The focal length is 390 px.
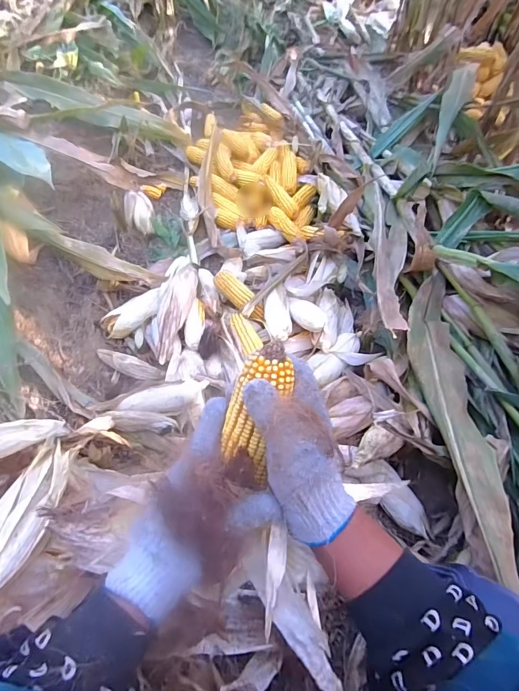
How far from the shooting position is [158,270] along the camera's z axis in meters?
1.175

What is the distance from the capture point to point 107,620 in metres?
0.302

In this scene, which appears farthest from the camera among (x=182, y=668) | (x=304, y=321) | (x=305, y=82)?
(x=305, y=82)

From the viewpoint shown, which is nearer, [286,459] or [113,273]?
[286,459]

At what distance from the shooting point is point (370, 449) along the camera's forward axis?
787 mm

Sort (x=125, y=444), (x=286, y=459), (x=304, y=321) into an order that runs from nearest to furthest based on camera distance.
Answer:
1. (x=286, y=459)
2. (x=125, y=444)
3. (x=304, y=321)

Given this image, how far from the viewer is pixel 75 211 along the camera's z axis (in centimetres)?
131.1

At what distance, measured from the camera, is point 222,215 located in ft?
4.387

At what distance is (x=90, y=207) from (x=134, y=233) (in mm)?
222

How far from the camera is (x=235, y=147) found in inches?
56.78

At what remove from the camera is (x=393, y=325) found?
83.0cm

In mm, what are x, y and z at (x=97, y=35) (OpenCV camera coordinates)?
(-691, -1319, 1659)

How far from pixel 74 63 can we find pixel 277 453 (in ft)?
6.234

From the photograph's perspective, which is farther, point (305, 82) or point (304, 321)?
point (305, 82)

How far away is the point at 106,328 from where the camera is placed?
103.7 cm

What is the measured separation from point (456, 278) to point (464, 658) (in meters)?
0.808

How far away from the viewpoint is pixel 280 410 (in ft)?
1.010

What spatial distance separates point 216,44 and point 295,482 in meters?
2.744

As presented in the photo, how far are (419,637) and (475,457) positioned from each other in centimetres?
49.3

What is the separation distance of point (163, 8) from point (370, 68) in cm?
125.5

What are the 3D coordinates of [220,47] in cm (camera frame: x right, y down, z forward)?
(-22.7, -173.1, 226.9)

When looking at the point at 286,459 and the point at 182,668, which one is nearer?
the point at 286,459

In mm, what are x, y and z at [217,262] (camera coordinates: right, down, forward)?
(-134, -265, 1253)
